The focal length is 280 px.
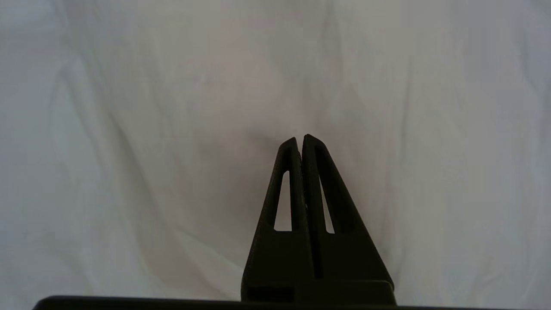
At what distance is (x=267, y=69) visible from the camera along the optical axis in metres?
0.163

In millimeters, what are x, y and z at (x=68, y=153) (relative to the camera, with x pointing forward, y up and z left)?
(166, 3, 123)

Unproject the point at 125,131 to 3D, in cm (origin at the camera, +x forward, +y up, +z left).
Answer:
(16.3, 1.6, 8.7)

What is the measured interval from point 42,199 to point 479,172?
0.910 feet

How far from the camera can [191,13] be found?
156mm

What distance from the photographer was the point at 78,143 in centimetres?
16.5

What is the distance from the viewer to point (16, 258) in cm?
18.7

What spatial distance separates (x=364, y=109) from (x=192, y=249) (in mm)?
135

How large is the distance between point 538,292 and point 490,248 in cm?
4.5

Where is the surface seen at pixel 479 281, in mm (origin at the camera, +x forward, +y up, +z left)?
(183, -82, -137)

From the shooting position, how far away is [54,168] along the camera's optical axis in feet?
0.551

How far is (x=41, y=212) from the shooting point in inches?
6.95

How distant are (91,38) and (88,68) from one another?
0.057ft

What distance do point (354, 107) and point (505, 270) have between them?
149 millimetres

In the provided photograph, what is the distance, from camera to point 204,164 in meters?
0.164

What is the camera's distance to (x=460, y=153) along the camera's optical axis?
0.179 meters

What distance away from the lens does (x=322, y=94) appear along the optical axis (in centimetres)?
16.8

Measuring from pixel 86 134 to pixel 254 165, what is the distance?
10.1 cm
